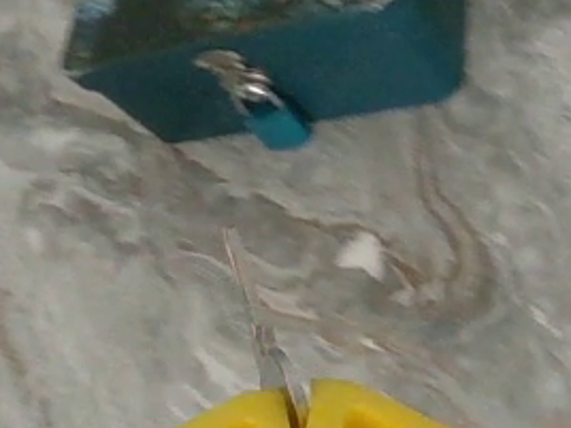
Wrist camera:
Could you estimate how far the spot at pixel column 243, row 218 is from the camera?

38.6 centimeters from the camera.

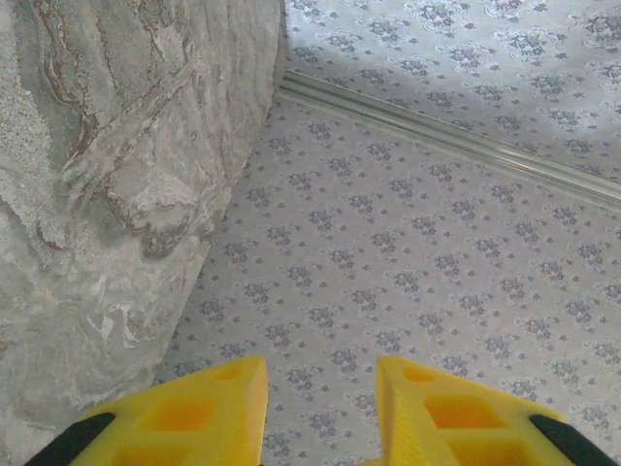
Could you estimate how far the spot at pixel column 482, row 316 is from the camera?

69.6 centimeters from the camera.

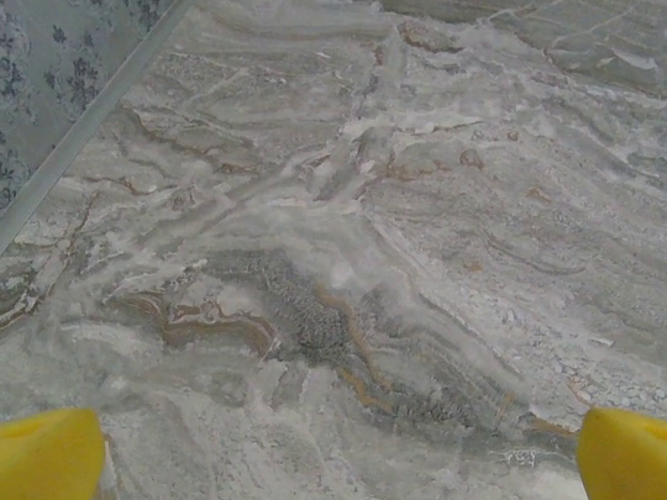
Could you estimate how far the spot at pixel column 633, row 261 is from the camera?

24.5 centimeters from the camera.

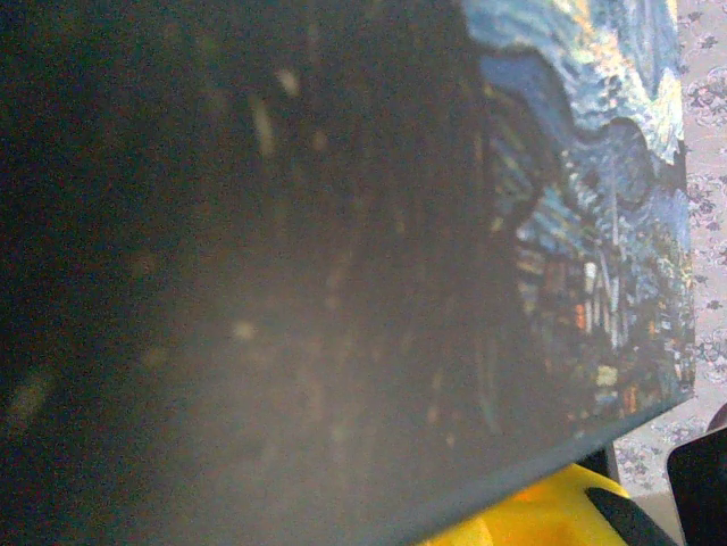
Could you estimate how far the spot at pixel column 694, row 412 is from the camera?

50.3 centimeters from the camera.

